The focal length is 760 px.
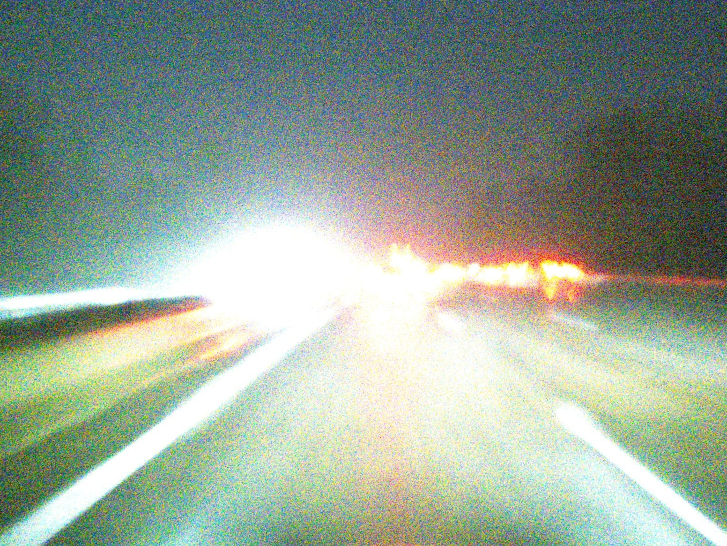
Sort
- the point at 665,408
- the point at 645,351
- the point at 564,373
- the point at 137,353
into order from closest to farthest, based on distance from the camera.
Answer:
the point at 665,408 < the point at 137,353 < the point at 564,373 < the point at 645,351

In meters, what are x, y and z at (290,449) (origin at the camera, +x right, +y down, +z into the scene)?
(-0.62, 1.43, 6.50)

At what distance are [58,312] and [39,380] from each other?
3233 millimetres

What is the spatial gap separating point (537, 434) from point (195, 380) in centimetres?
540

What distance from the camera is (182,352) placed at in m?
12.2

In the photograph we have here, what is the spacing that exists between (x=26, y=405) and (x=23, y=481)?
1.72m

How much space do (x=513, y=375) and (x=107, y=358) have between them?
543 centimetres

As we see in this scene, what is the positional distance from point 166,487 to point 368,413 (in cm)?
293

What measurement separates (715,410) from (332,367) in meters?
5.69

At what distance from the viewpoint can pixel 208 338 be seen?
46.0ft

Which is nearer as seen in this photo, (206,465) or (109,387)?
(206,465)

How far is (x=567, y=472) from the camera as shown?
18.9ft

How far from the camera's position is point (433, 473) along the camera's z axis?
18.9ft

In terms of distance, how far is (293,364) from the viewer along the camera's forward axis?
12128 millimetres

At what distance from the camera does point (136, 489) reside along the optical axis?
541 centimetres

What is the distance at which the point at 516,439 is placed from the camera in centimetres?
675

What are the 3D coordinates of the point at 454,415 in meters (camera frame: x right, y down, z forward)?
(0.96, 1.43, 7.95)

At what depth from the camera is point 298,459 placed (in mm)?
6130

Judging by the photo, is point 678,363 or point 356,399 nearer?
point 356,399

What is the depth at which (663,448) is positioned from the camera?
6428 millimetres

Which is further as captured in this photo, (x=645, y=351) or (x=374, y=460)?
(x=645, y=351)

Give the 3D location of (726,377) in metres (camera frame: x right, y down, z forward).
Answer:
(5.17, 1.42, 10.54)

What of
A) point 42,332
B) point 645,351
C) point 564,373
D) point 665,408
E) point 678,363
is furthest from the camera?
point 645,351
